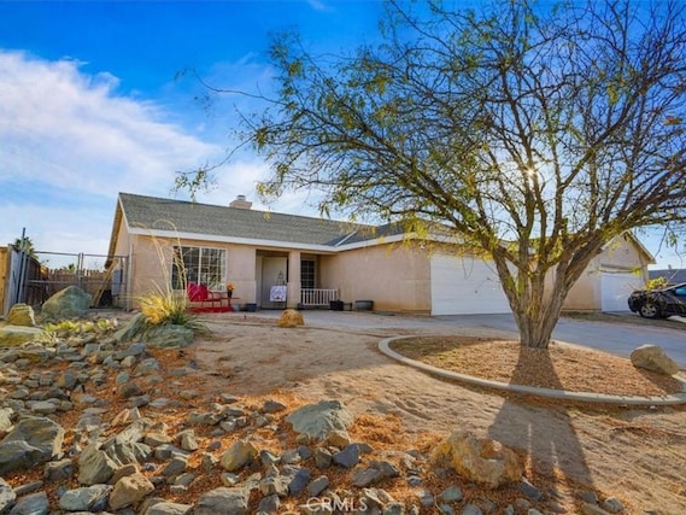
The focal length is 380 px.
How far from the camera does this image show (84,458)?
2589 mm

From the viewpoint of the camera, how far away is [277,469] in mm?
2447

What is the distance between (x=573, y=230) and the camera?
19.0 ft

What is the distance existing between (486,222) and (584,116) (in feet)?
6.16

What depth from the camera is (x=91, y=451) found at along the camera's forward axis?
2623mm

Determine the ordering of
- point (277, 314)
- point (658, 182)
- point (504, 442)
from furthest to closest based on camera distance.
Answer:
1. point (277, 314)
2. point (658, 182)
3. point (504, 442)

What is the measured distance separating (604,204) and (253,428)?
17.6 feet

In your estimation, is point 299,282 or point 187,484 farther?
point 299,282

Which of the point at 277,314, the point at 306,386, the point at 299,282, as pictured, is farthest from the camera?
the point at 299,282

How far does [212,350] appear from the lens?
5.47 m

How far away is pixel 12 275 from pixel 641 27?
45.4 ft

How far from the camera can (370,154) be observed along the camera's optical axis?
17.3ft

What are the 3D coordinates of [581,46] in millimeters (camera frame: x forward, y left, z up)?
(5002, -3188, 2815)

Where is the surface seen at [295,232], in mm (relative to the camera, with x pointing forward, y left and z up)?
(17364, 2080, 1143)

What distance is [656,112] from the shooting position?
4.74m

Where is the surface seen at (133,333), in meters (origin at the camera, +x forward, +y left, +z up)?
(5.91, 3.14, -1.14)

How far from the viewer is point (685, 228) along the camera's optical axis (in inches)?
206

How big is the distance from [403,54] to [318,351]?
4222mm

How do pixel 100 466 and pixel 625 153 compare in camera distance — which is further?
pixel 625 153

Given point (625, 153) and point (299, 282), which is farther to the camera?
point (299, 282)

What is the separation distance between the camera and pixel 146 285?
41.7 ft

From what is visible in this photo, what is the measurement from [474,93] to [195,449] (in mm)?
4900

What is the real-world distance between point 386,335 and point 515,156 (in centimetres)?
389
